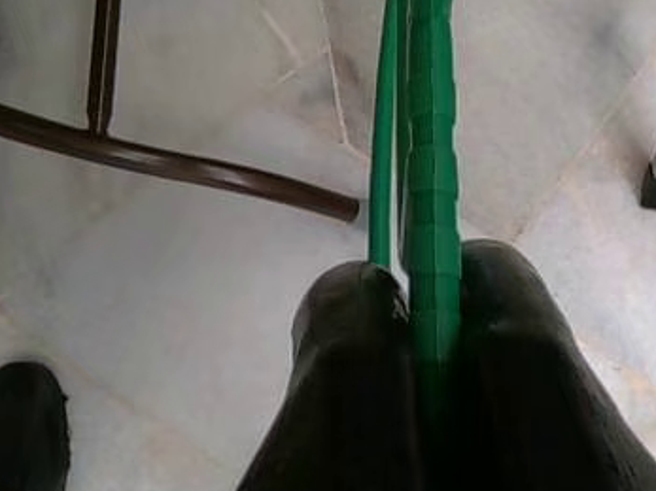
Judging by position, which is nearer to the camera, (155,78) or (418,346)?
(418,346)

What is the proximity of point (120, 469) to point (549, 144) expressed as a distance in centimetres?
44.9

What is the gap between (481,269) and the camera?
79mm

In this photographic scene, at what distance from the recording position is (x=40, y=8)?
69.4 centimetres

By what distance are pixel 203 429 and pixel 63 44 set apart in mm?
354

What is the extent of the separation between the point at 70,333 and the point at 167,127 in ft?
0.632

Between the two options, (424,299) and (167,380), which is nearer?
(424,299)

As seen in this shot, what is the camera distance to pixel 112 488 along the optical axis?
2.129ft

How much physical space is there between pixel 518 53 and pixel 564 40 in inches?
1.57

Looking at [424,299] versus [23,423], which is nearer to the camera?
[424,299]

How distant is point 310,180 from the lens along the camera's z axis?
25.78 inches

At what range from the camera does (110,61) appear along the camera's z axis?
0.567 meters

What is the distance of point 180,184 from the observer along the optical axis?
26.21 inches

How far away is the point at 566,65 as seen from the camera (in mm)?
643

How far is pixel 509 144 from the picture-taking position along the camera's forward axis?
64.1 cm

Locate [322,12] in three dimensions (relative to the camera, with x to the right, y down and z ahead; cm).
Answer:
(-0.5, -20.2, 67.0)

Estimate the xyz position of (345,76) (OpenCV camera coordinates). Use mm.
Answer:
(15, -145, 662)

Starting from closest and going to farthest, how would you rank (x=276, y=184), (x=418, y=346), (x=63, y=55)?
(x=418, y=346)
(x=276, y=184)
(x=63, y=55)

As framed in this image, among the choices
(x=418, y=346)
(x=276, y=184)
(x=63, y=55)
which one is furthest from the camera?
(x=63, y=55)

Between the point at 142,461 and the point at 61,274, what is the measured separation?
17.2 cm

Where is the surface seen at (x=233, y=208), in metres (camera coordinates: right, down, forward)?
(-0.079, -0.031, 0.659)

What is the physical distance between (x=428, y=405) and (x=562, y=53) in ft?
2.074

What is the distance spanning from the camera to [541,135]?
63.9 centimetres
